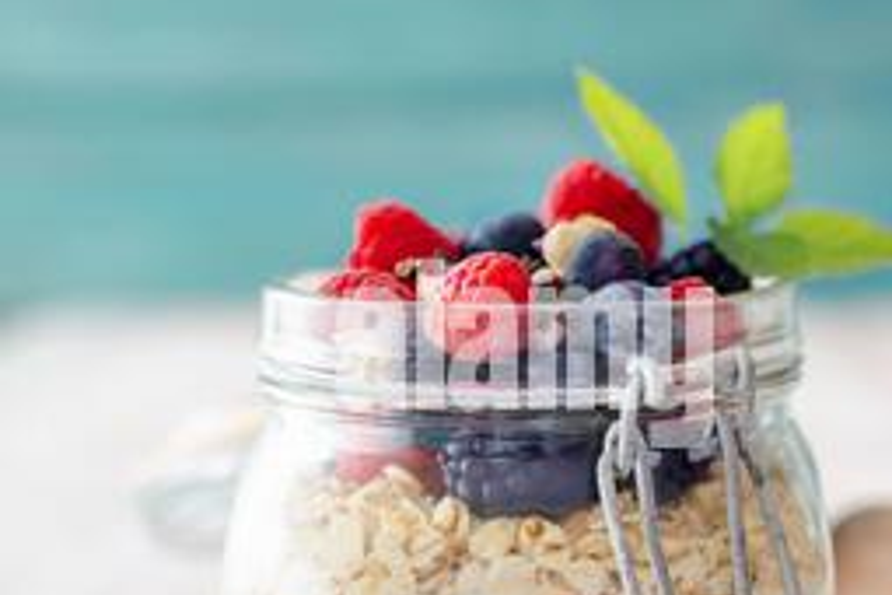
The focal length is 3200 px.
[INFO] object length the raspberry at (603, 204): 21 mm.
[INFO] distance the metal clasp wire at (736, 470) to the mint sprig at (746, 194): 71 mm.
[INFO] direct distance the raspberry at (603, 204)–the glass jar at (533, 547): 69 mm.
